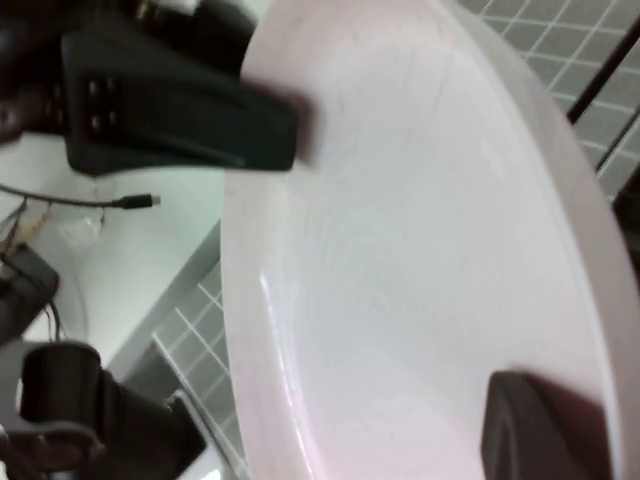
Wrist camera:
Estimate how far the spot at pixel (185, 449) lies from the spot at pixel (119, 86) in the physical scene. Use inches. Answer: That's roughly 18.1 in.
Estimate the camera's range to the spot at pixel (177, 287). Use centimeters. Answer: 74.4 cm or so.
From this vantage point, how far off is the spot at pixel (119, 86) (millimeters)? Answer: Around 188 mm.
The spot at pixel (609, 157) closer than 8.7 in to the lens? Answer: nope
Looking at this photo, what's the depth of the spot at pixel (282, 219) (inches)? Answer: That's 9.0 in.
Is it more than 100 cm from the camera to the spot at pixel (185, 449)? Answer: nope
